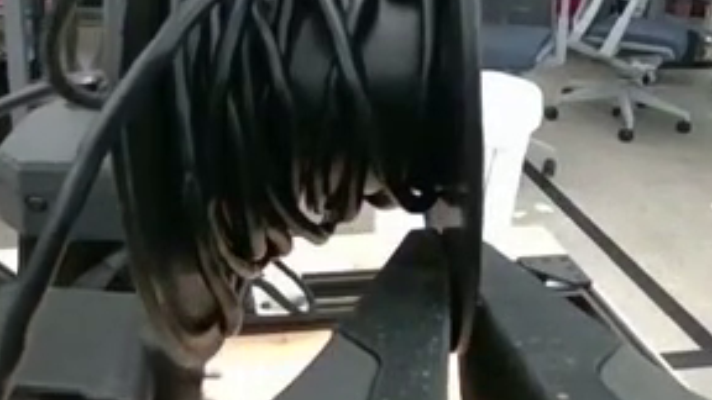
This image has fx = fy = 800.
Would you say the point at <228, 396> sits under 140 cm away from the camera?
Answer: yes
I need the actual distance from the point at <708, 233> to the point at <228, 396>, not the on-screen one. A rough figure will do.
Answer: 242 cm
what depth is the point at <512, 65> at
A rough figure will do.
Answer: 268 cm
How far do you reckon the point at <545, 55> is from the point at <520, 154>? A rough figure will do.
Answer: 92 cm
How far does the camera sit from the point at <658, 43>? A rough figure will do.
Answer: 357 cm
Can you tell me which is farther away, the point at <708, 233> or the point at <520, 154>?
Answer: the point at <708, 233>
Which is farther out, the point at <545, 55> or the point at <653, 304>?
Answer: the point at <545, 55>
